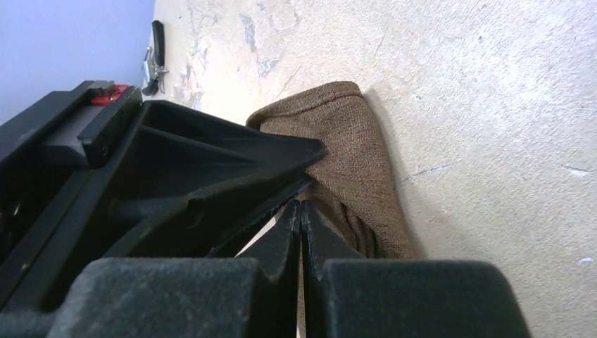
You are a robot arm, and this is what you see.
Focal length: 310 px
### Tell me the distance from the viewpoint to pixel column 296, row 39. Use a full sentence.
The z-distance from the camera to pixel column 296, row 39 is 200 mm.

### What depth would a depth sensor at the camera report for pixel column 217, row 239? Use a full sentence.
The distance from the camera to pixel column 217, row 239 is 105 mm.

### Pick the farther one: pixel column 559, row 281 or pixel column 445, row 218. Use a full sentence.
Out of pixel column 559, row 281 and pixel column 445, row 218, the one further from the camera is pixel column 445, row 218.

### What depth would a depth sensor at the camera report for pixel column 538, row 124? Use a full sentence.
The image puts pixel column 538, row 124 at a depth of 103 mm.

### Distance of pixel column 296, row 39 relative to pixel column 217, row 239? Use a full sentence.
The Euclidean distance from pixel column 217, row 239 to pixel column 296, row 39 measures 148 mm.

